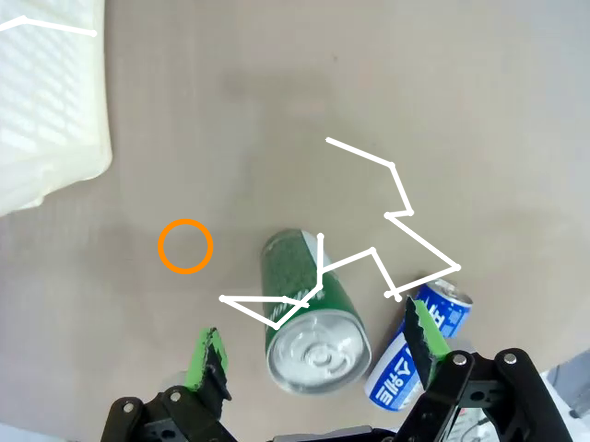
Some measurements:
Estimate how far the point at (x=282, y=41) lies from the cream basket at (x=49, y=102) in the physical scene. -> ~0.168m
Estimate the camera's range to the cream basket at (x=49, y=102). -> ~0.140m
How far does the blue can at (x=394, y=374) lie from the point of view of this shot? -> ~0.283m
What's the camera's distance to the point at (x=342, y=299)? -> ~0.163m
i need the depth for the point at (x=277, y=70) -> ~0.231m
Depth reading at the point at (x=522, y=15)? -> ~0.234m
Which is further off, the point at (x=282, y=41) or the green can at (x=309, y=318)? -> The point at (x=282, y=41)
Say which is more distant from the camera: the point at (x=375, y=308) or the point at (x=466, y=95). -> The point at (x=375, y=308)
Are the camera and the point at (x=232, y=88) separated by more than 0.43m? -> No
